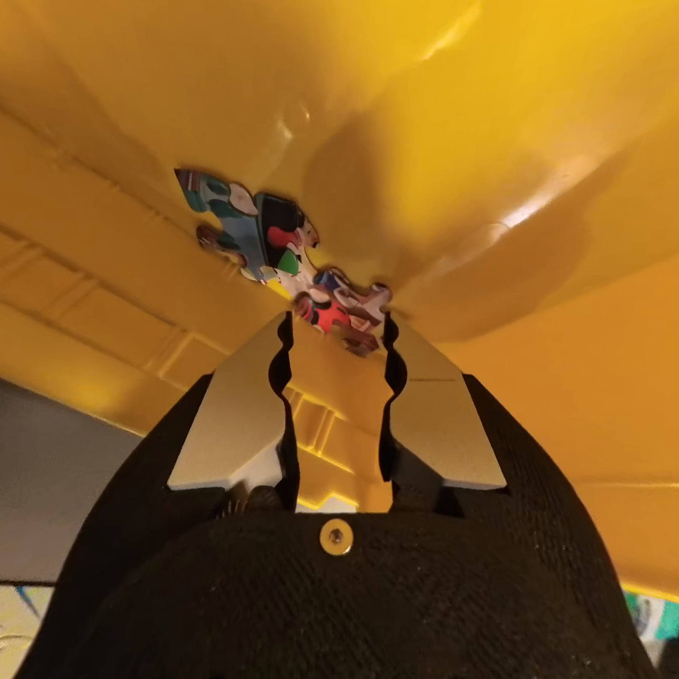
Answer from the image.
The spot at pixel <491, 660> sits 4 centimetres from the camera.
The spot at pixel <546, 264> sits 12 centimetres from the camera.
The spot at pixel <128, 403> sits 12 centimetres from the camera.
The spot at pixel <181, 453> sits 7 centimetres from the camera.
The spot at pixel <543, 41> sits 7 centimetres from the camera.
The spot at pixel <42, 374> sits 12 centimetres from the camera.
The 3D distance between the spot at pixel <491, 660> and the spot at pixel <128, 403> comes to 14 centimetres.
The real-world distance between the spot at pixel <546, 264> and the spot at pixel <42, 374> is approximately 21 centimetres.
